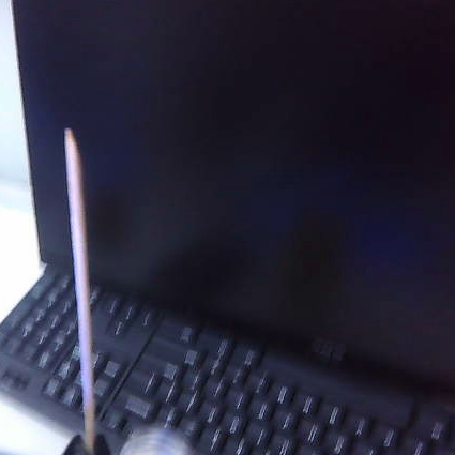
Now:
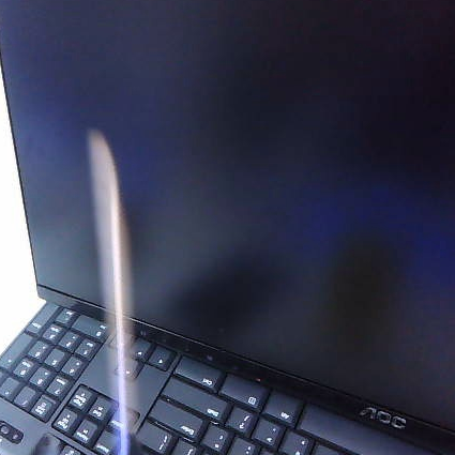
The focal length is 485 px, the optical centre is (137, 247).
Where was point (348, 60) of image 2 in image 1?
[297, 75]
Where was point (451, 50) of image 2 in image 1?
[369, 71]
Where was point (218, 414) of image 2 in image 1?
[194, 363]
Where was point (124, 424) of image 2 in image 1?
[114, 373]
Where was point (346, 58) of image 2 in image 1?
[295, 74]
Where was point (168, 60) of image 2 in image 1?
[160, 69]
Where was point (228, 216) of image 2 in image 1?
[205, 196]
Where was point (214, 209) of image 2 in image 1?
[194, 189]
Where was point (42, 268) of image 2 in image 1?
[41, 243]
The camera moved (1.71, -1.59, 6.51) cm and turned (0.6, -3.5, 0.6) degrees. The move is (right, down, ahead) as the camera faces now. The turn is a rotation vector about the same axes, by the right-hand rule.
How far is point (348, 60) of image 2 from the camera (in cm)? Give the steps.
Match in image 1: (297, 75)
Lens distortion: small
Corrected for the turn = (297, 75) rotated by (-0.6, 3.5, -0.6) degrees = (328, 75)
Disparity in x = 328 - 348 = -20 px
Pixels from centre = 328 - 137 = 191 px
Depth = (focal length * move right - pixels from centre * move ahead) / disparity = (485 * 1.71 - 191 * 6.51) / (-20) = (829.35 - 1243.41) / (-20) = -414.06 / (-20) = 20.7 cm
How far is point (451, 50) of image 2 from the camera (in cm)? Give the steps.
Match in image 1: (369, 71)
Lens distortion: small
Corrected for the turn = (369, 71) rotated by (-0.6, 3.5, -0.6) degrees = (404, 69)
Disparity in x = 404 - 451 = -47 px
Pixels from centre = 404 - 137 = 267 px
Depth = (focal length * move right - pixels from centre * move ahead) / disparity = (485 * 1.71 - 267 * 6.51) / (-47) = (829.35 - 1738.17) / (-47) = -908.82 / (-47) = 19.3 cm
